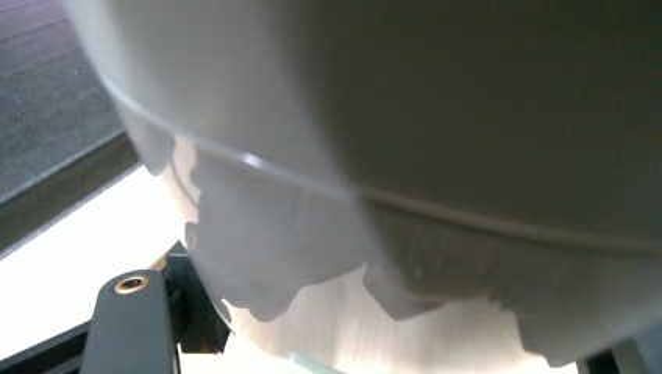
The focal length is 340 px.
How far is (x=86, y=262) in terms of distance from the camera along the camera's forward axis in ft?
1.06

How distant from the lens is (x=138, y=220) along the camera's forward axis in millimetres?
360

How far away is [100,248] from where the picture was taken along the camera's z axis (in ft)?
1.10

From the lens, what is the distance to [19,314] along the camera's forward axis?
28.9cm
